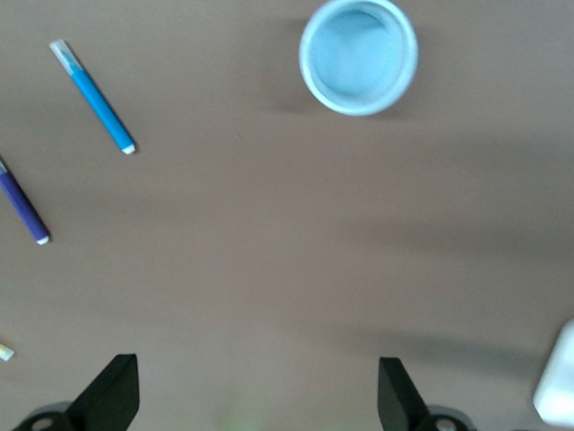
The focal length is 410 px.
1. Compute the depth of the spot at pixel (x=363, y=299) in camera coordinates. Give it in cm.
52.4
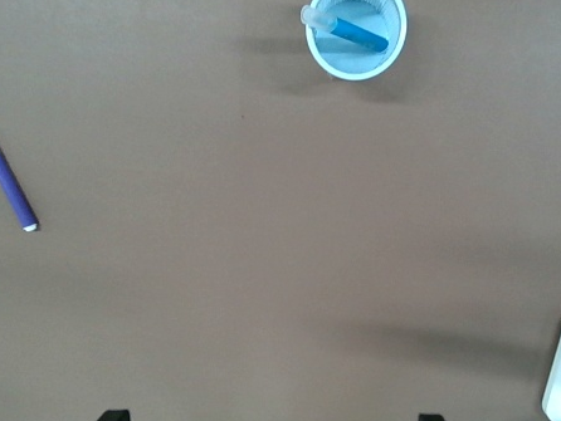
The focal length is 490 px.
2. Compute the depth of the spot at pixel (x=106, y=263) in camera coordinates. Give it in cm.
62.5
